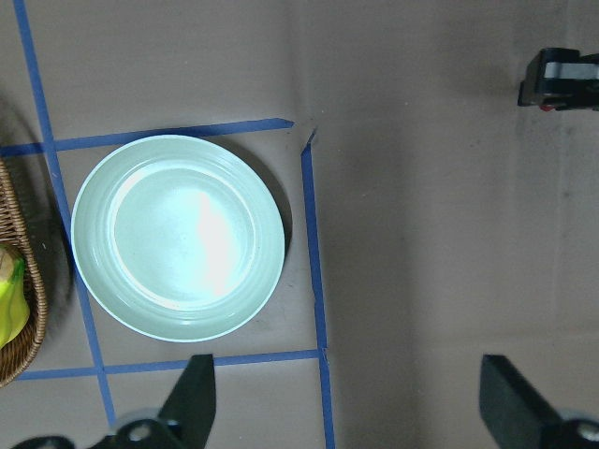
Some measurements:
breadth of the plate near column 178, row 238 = 195 millimeters
